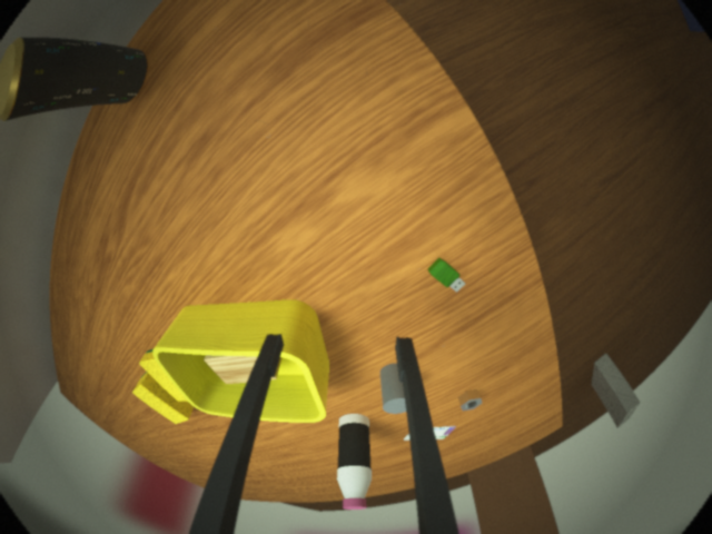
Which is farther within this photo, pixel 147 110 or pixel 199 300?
pixel 199 300

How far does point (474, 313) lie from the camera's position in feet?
0.84

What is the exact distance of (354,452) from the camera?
294 millimetres

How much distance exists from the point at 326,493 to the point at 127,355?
0.79 metres

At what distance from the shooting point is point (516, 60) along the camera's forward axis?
55.0cm

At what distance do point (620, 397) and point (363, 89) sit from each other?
2.35 m

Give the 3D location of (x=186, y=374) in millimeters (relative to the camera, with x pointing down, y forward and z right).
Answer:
(124, 240, -195)

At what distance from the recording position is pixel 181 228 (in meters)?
0.20

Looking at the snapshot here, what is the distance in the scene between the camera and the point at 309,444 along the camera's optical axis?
416 mm

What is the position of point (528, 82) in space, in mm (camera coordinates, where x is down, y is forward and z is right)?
(-614, 584, 577)

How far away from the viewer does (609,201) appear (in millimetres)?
768

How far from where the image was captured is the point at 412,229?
0.689 ft

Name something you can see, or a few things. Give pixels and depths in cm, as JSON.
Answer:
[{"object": "bin", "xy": [246, 338], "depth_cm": 19.9}, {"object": "sponge", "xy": [161, 399], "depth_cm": 30.1}, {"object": "plug", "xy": [446, 274], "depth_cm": 22.3}, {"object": "cylinder", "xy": [392, 389], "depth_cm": 25.8}, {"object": "bottle", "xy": [354, 460], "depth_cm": 28.3}, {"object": "nut", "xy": [468, 397], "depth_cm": 31.8}]

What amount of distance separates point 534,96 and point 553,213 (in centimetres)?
45.3

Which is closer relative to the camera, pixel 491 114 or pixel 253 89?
pixel 253 89

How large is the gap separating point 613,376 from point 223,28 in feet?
8.24

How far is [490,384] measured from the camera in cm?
32.6

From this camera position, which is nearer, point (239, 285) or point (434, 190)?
point (434, 190)
